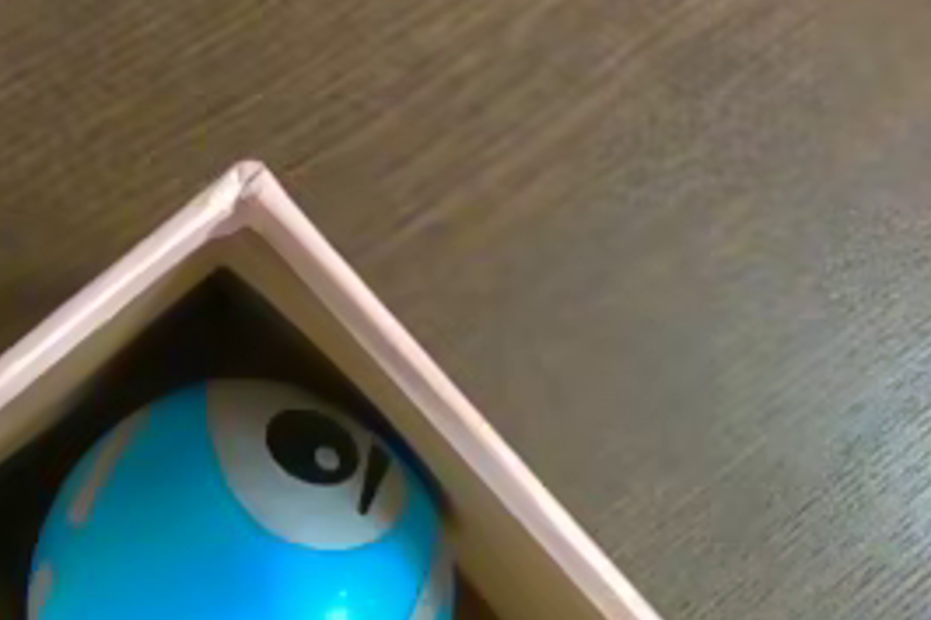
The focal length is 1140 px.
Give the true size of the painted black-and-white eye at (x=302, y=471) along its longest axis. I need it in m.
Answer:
Somewhere around 0.027m.
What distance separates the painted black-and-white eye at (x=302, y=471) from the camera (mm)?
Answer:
Roughly 145mm from the viewpoint.
